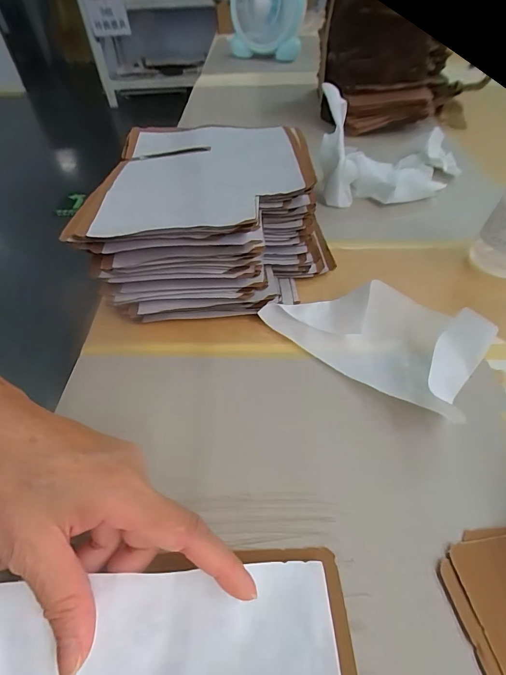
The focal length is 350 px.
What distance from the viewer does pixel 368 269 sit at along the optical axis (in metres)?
0.41

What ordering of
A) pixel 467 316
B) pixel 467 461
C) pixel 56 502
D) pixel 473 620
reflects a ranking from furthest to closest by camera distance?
pixel 467 316 > pixel 467 461 > pixel 473 620 > pixel 56 502

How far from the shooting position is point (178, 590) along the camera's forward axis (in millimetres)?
188

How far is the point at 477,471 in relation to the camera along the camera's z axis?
0.798ft

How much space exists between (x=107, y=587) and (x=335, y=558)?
0.13m

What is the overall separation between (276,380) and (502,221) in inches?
11.10

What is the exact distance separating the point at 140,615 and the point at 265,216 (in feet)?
1.01

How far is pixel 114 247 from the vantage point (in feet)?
0.94

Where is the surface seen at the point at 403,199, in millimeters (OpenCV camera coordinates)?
(210, -193, 488)

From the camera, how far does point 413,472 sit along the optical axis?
248mm

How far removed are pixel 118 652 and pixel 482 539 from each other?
217mm

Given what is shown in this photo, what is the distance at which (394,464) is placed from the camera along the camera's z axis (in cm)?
25.4

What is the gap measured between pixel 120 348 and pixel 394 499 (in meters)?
0.25

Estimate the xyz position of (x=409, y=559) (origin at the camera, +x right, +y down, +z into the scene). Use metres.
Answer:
(0.095, 0.135, 0.213)

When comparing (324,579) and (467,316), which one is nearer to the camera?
(324,579)

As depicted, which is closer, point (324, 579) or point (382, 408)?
point (324, 579)

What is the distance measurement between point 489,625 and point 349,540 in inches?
3.15

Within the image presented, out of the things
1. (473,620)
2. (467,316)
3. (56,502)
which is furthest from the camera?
(467,316)

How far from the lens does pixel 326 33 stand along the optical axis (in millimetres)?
705

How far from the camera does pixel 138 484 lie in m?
0.18

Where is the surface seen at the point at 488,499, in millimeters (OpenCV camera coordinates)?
(156, 108, 232)

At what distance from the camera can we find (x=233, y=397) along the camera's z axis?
0.967 ft
